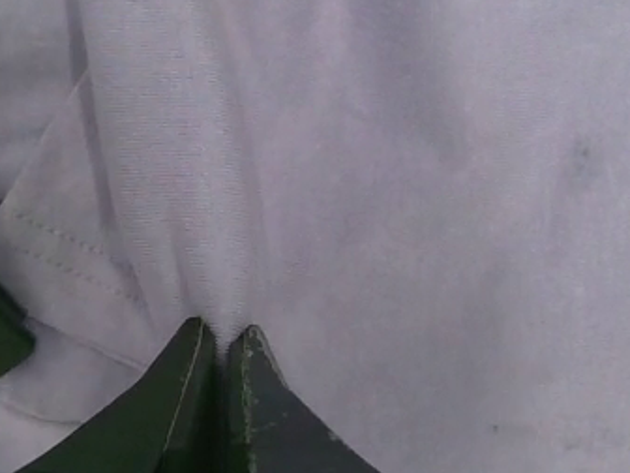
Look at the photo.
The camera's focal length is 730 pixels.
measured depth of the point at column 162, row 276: 16 cm
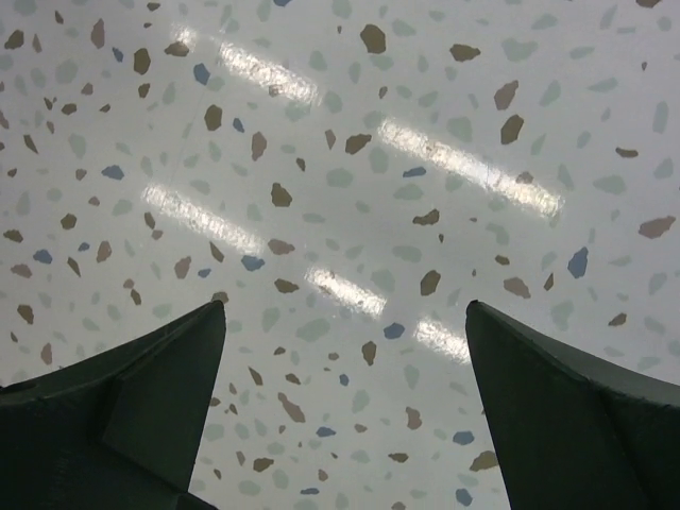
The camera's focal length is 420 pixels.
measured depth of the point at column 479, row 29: 28 cm
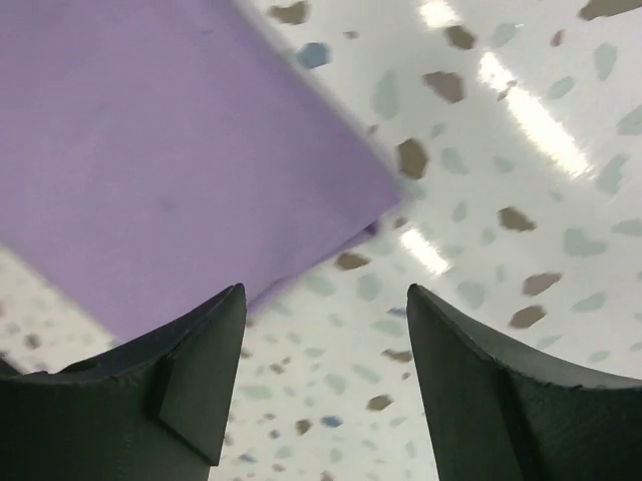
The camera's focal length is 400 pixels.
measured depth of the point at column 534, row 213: 20 cm
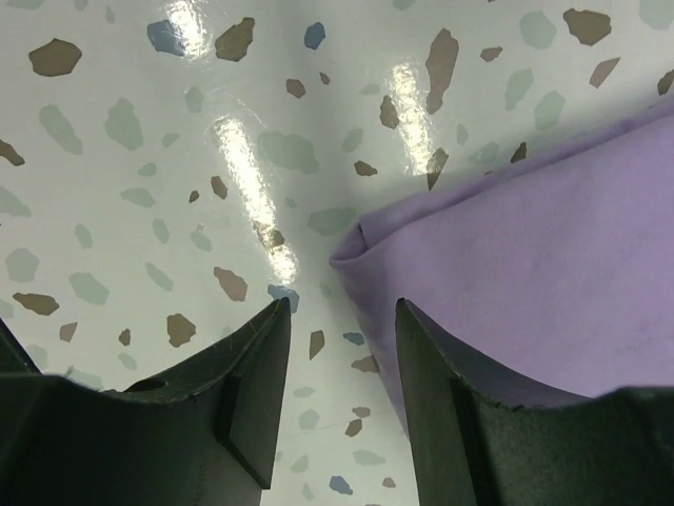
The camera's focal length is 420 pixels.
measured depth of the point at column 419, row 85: 17 cm
